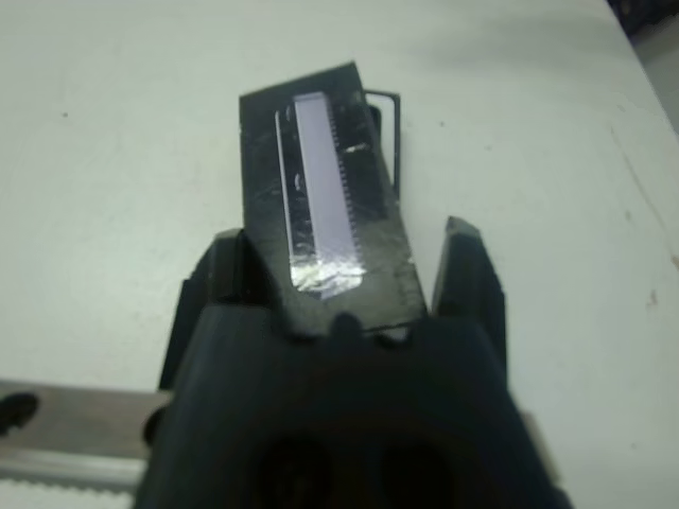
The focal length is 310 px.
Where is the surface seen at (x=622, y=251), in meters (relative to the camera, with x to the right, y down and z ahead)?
(0.163, -0.002, 0.167)

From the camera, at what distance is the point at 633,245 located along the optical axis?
0.555ft

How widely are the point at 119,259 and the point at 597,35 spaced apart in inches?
15.77

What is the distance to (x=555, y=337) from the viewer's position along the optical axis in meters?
0.14

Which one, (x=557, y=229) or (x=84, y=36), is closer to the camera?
(x=557, y=229)

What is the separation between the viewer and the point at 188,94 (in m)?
0.19

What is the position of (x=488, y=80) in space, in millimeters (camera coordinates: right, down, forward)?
(118, -124, 219)

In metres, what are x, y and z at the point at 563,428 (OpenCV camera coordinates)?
(0.101, 0.072, 0.128)

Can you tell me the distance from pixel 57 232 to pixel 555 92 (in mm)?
318

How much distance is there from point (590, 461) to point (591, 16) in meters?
0.37

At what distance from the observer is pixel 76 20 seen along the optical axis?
219 millimetres

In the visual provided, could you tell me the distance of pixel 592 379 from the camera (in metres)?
0.14

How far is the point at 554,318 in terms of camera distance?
0.485 ft

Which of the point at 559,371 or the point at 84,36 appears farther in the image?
the point at 84,36

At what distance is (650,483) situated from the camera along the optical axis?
0.12 meters

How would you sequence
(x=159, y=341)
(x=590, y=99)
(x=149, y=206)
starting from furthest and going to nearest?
(x=590, y=99) > (x=149, y=206) > (x=159, y=341)

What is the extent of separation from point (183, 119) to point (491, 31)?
0.812 feet

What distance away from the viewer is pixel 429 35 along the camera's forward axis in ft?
0.78

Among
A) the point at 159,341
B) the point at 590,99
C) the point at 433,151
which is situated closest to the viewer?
the point at 159,341

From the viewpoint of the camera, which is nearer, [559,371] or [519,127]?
[559,371]

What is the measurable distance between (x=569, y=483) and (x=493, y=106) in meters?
0.21

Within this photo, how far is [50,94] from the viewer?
7.29 inches

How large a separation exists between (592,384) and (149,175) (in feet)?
0.77
